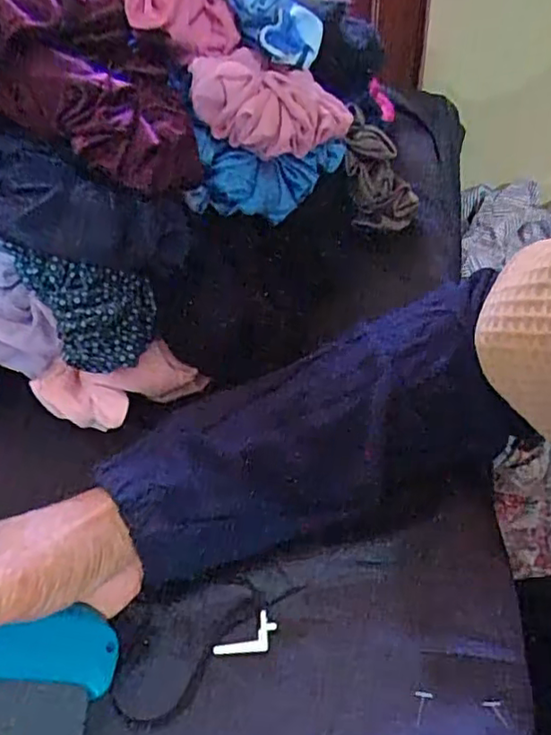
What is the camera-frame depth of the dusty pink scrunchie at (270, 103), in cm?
38.2
